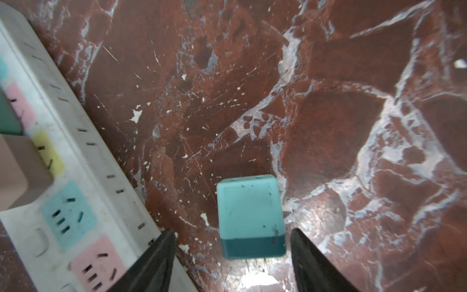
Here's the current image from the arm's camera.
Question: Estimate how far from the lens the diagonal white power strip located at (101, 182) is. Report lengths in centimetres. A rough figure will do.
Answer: 12cm

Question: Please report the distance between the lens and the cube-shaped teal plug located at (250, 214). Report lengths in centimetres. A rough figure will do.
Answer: 10cm

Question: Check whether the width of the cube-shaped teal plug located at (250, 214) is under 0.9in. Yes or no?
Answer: No

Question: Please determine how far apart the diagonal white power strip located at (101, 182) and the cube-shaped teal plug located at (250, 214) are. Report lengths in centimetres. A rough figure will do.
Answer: 11cm

